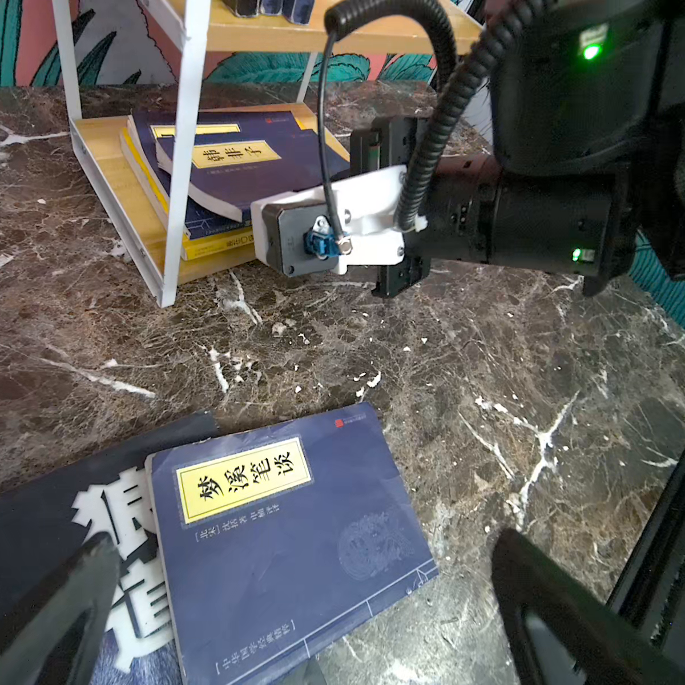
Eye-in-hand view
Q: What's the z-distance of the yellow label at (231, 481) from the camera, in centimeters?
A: I'd estimate 25.7cm.
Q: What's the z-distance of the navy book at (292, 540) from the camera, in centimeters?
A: I'd estimate 25.6cm.
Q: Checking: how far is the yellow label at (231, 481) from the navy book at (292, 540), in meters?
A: approx 0.055m
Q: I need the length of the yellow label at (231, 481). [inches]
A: Probably 3.6in.
